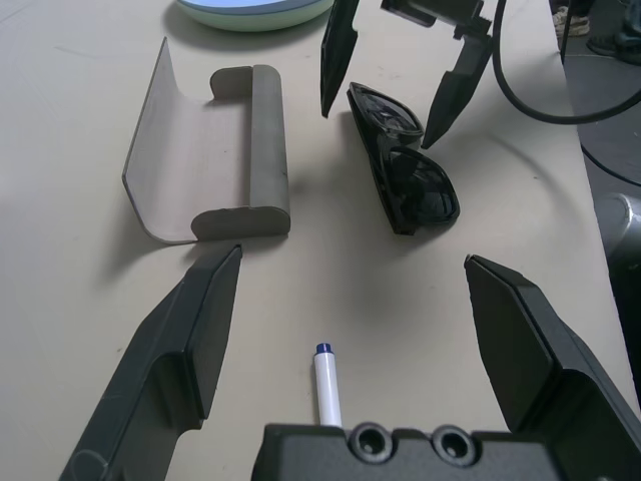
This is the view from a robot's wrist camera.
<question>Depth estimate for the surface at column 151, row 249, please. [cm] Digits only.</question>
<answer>24.1</answer>
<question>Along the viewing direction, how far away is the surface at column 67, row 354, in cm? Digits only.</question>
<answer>20.1</answer>
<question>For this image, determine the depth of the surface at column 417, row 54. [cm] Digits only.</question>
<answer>37.8</answer>
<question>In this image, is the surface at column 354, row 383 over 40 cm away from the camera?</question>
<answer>no</answer>
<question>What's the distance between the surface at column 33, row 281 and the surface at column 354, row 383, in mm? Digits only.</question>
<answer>193</answer>
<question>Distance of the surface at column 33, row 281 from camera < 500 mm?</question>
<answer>yes</answer>
